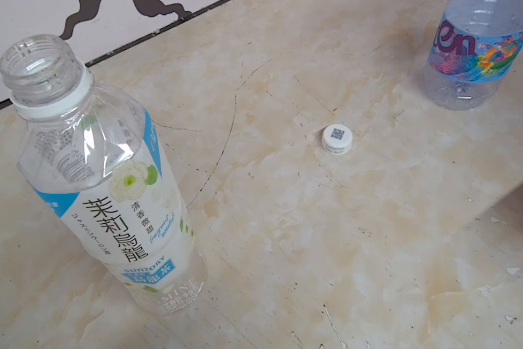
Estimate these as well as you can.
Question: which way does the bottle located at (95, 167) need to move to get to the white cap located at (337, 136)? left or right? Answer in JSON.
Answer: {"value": "right"}

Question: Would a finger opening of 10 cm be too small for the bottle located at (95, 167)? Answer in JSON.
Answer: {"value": false}

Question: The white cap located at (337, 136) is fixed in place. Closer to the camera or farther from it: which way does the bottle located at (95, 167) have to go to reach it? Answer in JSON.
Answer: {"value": "farther"}

